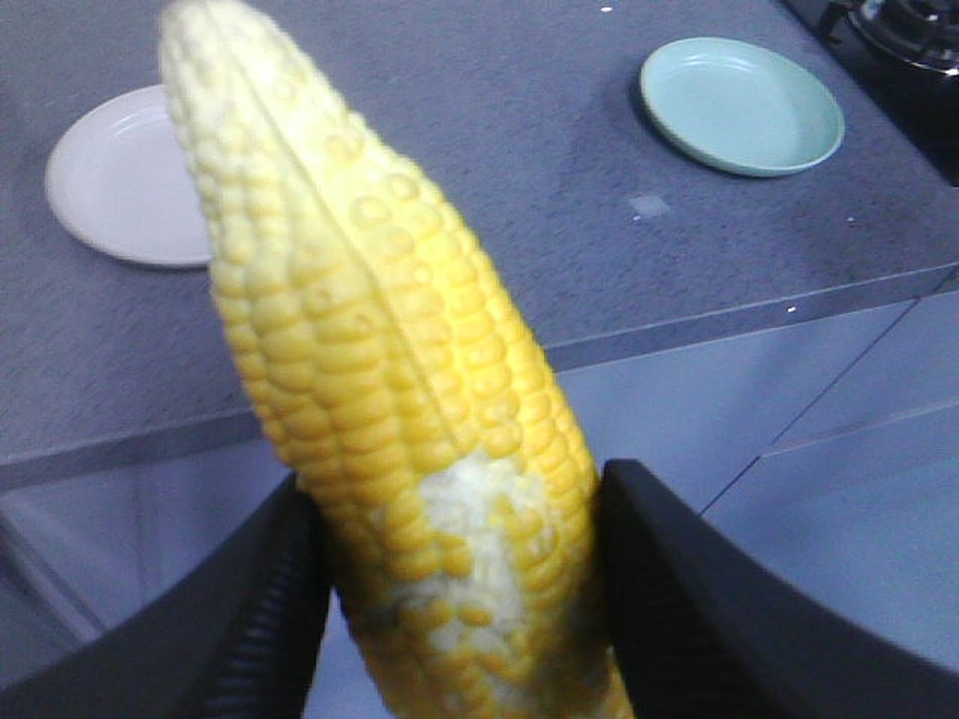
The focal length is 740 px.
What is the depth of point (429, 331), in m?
0.095
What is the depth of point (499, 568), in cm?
9.0
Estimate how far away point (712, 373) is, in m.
0.681
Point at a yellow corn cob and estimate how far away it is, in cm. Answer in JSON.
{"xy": [375, 390], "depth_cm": 9.3}
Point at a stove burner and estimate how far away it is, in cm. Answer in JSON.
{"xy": [901, 29], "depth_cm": 81.7}
